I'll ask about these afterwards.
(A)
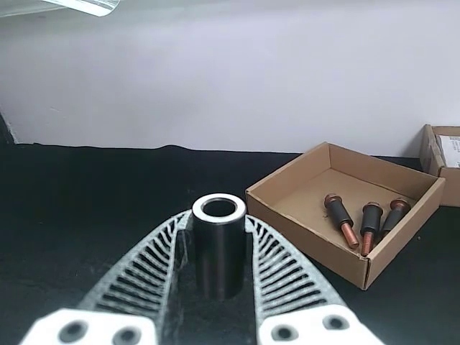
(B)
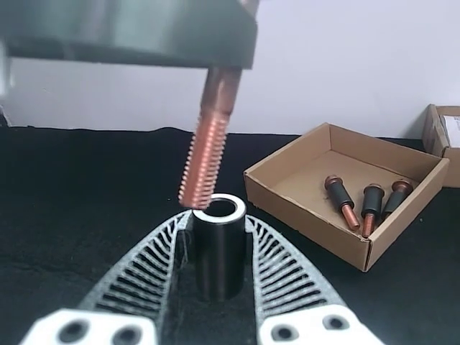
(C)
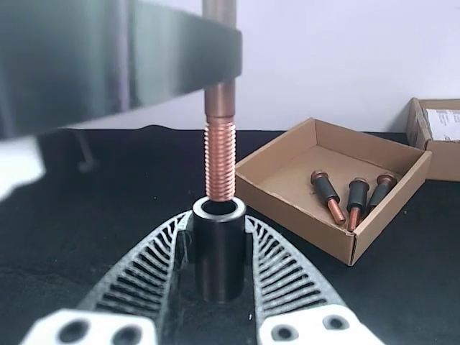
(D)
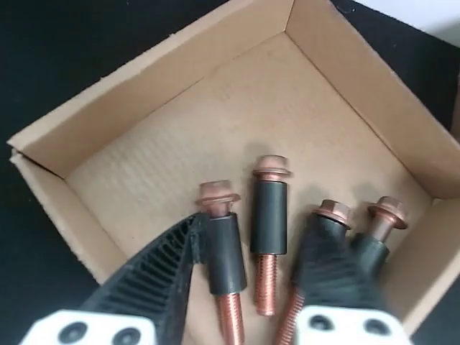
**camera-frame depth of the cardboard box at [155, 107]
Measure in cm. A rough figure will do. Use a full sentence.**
As far as I can tell, the cardboard box at [155, 107] is 18 cm from the camera.

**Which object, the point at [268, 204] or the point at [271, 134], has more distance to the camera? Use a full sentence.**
Comparing the point at [268, 204] with the point at [271, 134], the object at greater depth is the point at [271, 134].

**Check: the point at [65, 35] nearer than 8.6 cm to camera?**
No

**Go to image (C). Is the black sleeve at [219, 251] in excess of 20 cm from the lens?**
No

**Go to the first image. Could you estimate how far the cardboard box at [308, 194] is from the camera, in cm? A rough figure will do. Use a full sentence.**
The cardboard box at [308, 194] is at a depth of 42 cm.

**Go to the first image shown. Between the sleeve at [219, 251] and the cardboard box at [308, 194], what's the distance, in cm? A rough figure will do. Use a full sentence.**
From the sleeve at [219, 251] to the cardboard box at [308, 194] it is 32 cm.

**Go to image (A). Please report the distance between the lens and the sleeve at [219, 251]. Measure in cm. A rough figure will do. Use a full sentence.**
The camera sees the sleeve at [219, 251] at a depth of 12 cm.

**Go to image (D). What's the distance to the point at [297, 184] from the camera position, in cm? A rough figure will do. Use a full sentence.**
Along the camera's viewing axis, the point at [297, 184] is 18 cm out.

